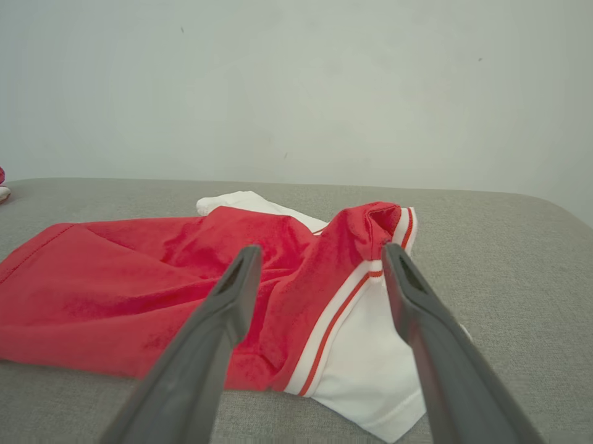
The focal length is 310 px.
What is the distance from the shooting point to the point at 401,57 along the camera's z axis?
0.582 m

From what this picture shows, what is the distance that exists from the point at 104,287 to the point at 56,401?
86 mm

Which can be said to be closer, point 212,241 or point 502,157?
point 212,241

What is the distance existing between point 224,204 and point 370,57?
1.450 feet

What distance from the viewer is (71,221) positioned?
16.21 inches

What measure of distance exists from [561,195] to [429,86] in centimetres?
40.8

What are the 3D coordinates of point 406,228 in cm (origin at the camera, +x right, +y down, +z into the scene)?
(7.9, 0.4, 20.9)

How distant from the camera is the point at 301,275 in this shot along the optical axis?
0.692 ft

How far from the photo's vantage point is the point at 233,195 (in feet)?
1.247

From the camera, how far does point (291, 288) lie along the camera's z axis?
0.209m

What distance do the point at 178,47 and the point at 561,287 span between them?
75.0 centimetres

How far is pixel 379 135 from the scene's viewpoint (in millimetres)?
650

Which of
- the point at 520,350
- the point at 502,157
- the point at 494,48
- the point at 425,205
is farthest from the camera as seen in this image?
the point at 502,157

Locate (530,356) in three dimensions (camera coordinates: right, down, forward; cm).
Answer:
(17.9, 10.3, 20.2)

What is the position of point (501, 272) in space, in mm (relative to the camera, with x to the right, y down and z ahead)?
(212, 51, 284)

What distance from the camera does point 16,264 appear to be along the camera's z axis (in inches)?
10.91

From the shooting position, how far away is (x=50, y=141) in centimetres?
79.2

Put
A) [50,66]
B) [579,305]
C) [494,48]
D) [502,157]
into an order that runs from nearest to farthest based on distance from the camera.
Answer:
[579,305], [494,48], [502,157], [50,66]

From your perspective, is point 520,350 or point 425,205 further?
point 425,205

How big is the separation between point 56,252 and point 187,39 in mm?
523

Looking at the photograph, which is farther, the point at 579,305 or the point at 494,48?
the point at 494,48

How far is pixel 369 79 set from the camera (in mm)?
609

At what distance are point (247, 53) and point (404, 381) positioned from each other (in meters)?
0.644
